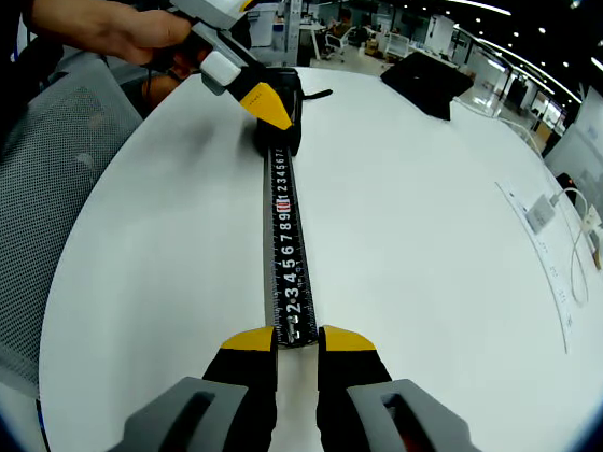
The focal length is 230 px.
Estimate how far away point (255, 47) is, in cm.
96.2
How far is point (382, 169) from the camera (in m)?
0.25
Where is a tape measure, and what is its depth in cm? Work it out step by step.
Pixel: (285, 250)
Opposite edges: (266, 249), (302, 244)
Size in the image = √((302 − 266)² + (249 − 244)²) = 36 px
True size ≈ 2.3 cm
Depth = focal length × true size / size in the image = 230 × 2.3 / 36 = 14.7 cm
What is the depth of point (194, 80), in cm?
43.5
